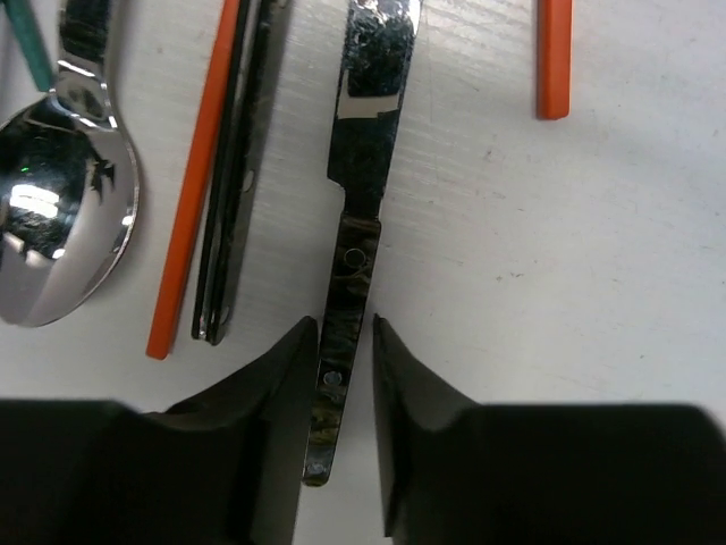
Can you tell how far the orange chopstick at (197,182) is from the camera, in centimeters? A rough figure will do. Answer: 13 centimeters
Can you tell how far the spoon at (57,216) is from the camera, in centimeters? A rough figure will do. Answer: 11 centimeters
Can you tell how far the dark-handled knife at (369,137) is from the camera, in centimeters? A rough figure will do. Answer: 12 centimeters
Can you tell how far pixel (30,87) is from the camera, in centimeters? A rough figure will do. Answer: 12 centimeters
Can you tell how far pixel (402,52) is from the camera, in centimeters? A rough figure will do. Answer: 11 centimeters
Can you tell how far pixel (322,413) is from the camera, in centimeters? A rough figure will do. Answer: 15 centimeters
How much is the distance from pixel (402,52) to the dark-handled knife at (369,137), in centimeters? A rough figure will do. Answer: 2 centimeters
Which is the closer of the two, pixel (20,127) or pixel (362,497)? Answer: pixel (20,127)
